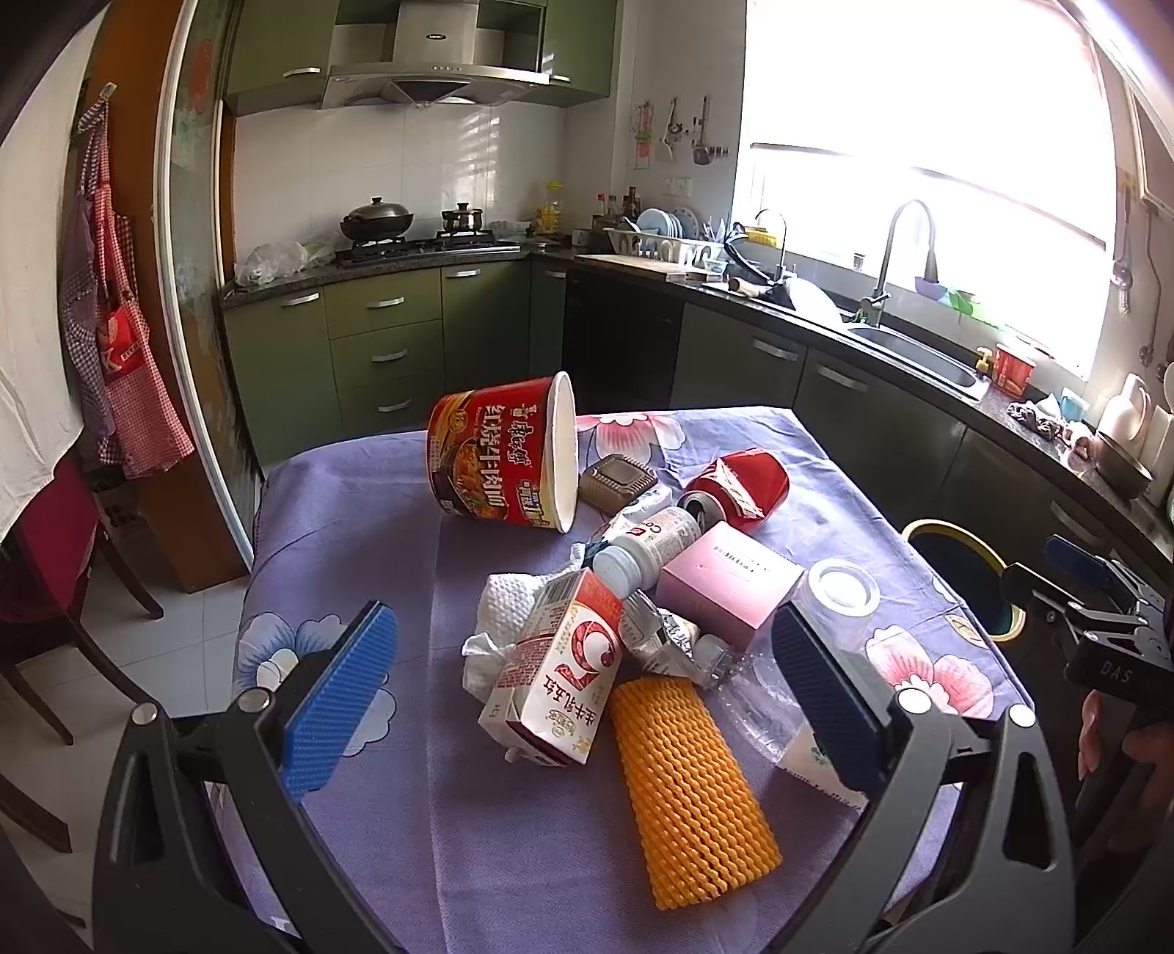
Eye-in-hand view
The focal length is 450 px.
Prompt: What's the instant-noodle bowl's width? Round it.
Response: approx. 4in

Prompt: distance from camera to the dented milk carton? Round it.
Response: approx. 9in

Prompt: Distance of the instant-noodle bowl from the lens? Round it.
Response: approx. 13in

